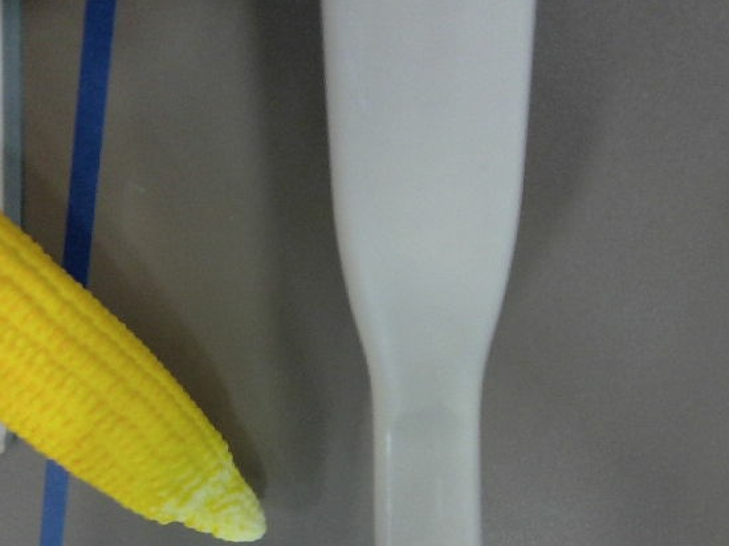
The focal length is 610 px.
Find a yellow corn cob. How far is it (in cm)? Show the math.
Position in the image: (40, 355)
Edge pixels: (23, 438), (125, 329)
Size in the image = sqrt((125 - 23)^2 + (438 - 329)^2) = 149 px
True size ≈ 4.5 cm
Depth = focal length * true size / size in the image = 610 * 4.5 / 149 = 18.4 cm
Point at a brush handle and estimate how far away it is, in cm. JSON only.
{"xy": [428, 51], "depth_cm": 12.4}
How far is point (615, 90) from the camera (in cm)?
18.0
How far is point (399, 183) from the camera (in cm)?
12.8
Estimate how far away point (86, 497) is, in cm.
25.4
